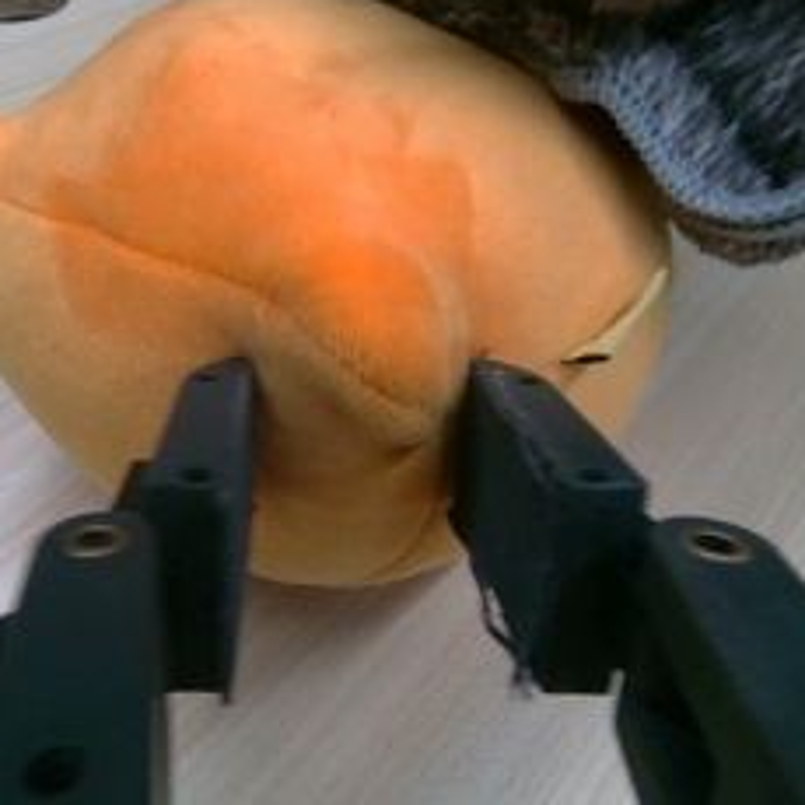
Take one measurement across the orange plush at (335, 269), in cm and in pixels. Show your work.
Physical size ~ 12.2 cm
Edge pixels: (31, 411), (615, 140)
Size in the image = sqrt((615 - 31)**2 + (411 - 140)**2) = 644 px
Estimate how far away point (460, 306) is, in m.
0.103
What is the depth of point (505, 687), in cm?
15.8
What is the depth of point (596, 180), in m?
0.142
